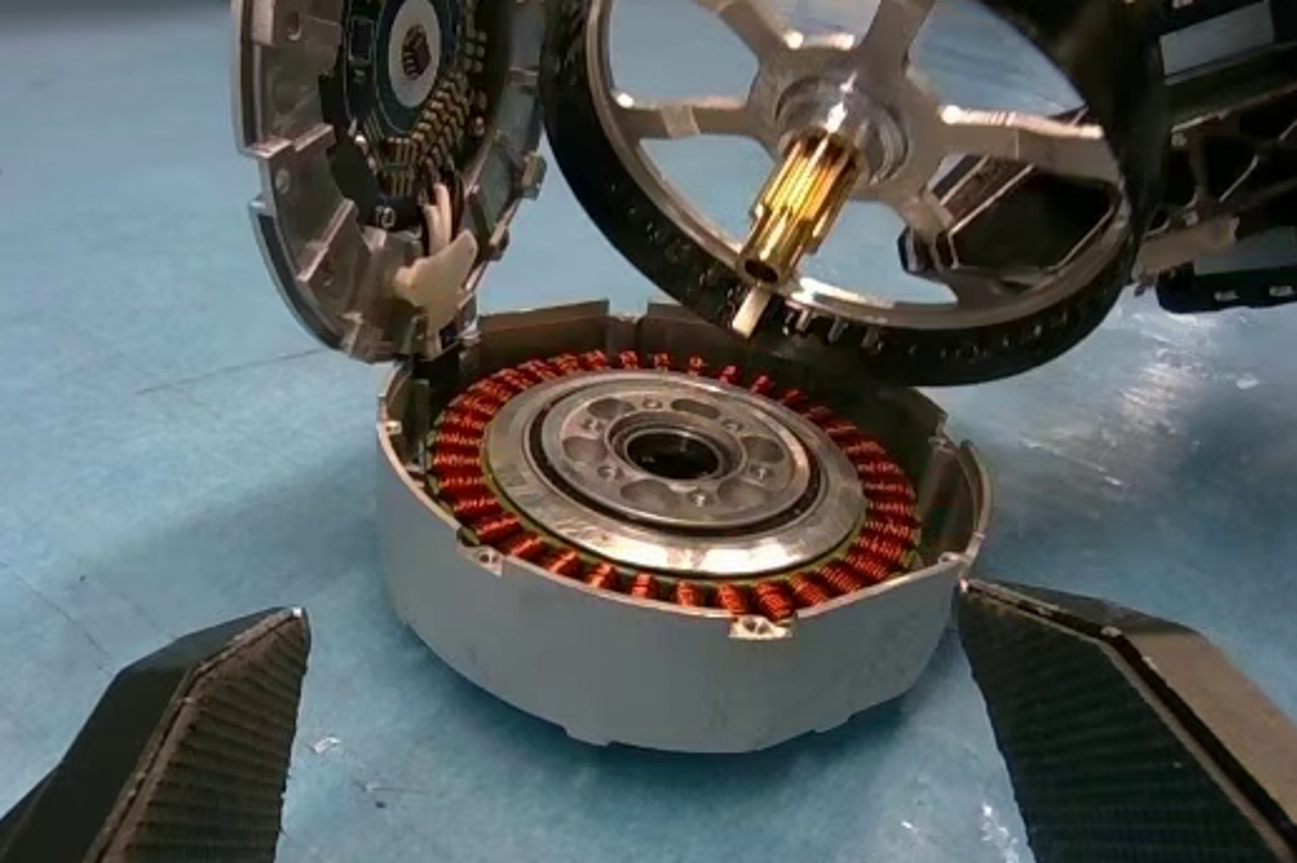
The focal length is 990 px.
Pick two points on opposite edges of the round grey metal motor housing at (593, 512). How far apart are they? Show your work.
Physical span ≈ 8.6 cm
Edges: (379, 438), (943, 634)
Apparent span = √((943 - 379)² + (634 - 438)²) = 597 px
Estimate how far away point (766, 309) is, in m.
0.176
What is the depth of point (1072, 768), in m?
0.083
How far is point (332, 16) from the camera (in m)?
0.119
